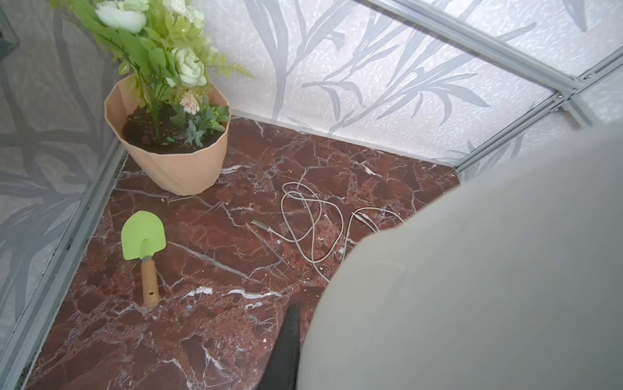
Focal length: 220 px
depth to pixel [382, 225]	0.67 m
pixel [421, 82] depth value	0.64 m
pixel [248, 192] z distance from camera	0.58 m
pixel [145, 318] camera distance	0.40 m
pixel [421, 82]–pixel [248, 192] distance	0.58 m
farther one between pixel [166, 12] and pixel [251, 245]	Pixel [251, 245]
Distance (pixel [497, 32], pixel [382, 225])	0.53 m
